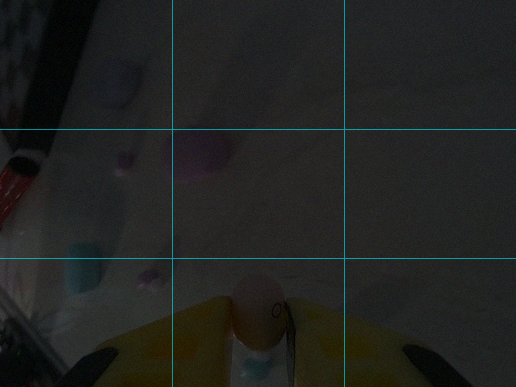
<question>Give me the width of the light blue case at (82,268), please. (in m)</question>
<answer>Approximately 0.041 m</answer>
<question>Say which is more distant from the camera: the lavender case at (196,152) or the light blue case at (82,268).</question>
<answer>The light blue case</answer>
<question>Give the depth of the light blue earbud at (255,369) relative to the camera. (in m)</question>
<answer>Approximately 0.219 m</answer>
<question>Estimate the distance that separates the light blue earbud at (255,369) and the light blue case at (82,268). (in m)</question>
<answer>Approximately 0.232 m</answer>
